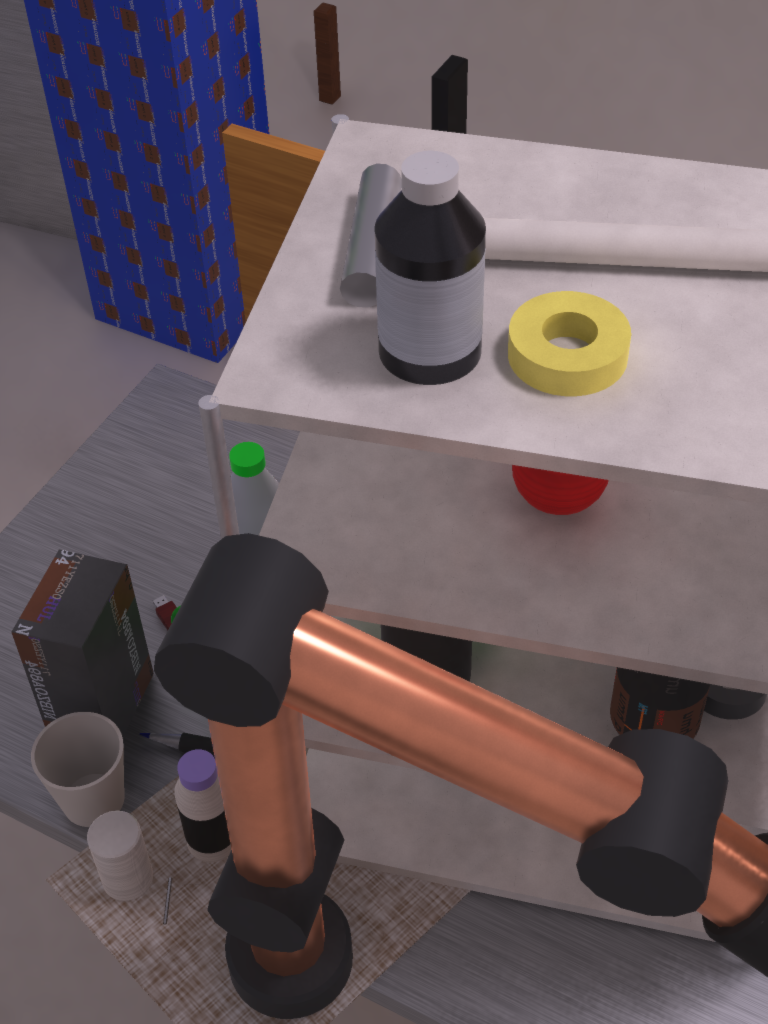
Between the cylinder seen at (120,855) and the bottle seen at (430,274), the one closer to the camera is the bottle.
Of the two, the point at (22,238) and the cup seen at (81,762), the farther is the point at (22,238).
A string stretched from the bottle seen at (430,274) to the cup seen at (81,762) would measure 0.65m.
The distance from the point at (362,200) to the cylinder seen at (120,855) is 0.54m.
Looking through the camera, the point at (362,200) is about 0.91m away.
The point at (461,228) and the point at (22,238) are 2.45m apart.
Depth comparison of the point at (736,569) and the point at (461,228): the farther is the point at (736,569).
